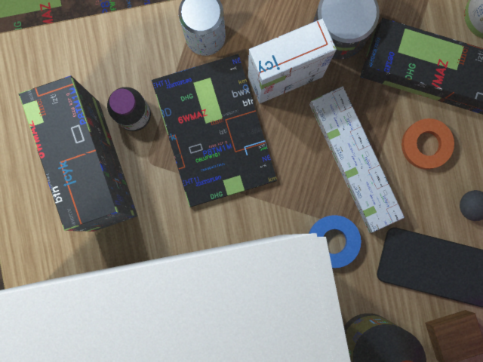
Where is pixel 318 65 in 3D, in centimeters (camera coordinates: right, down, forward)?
(9.0, -13.7, 109.2)

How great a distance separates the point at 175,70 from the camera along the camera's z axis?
121.5 centimetres

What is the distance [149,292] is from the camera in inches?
24.61

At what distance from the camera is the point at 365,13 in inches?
43.60

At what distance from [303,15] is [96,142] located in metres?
0.35

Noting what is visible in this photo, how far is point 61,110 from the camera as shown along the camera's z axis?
3.318 feet

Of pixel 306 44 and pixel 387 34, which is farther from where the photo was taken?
pixel 387 34

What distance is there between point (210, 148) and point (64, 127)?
0.24 metres

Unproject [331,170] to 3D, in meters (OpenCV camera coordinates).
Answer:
(0.117, -0.014, 1.207)

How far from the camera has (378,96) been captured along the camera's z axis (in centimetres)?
121.2

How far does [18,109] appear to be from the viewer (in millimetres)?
1213

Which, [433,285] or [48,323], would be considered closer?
[48,323]

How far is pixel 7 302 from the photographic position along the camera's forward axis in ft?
2.05

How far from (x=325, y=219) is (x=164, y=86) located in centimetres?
27.0

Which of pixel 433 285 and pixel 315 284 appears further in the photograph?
pixel 433 285

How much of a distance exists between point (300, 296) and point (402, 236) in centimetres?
59.3

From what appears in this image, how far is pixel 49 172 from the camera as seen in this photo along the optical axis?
1007 mm
